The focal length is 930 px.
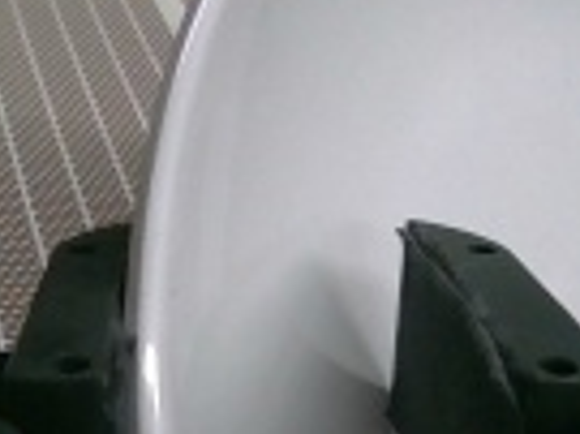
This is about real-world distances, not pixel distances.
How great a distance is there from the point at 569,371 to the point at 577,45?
0.386ft

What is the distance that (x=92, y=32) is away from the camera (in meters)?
0.269

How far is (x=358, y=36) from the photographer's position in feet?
0.432

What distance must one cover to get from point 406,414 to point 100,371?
0.130ft

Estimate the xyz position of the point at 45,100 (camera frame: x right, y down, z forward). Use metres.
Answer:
(-0.062, -0.029, 0.231)

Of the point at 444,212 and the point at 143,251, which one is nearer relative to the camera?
the point at 143,251

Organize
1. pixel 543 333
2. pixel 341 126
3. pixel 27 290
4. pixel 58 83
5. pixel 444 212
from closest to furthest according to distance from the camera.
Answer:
pixel 543 333 < pixel 341 126 < pixel 444 212 < pixel 27 290 < pixel 58 83

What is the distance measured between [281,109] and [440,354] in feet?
0.120

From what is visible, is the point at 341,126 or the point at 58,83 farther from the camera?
the point at 58,83

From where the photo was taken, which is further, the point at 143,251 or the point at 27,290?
the point at 27,290

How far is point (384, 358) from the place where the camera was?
4.43 inches

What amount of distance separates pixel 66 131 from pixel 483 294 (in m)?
0.158

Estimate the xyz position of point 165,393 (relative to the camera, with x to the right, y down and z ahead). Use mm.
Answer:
(-11, 15, 80)

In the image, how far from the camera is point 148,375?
8.0 centimetres

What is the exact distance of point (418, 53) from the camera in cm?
14.7

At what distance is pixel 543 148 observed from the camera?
174mm

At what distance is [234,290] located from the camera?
9.5cm

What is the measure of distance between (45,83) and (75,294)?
163 mm

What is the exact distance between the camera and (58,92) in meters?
0.237

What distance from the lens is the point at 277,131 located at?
0.109 metres

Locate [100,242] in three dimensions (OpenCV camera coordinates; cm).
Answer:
(-2.0, 0.3, 9.7)

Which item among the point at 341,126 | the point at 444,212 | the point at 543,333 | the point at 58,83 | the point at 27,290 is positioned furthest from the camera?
the point at 58,83

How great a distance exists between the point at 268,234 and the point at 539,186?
3.32 inches
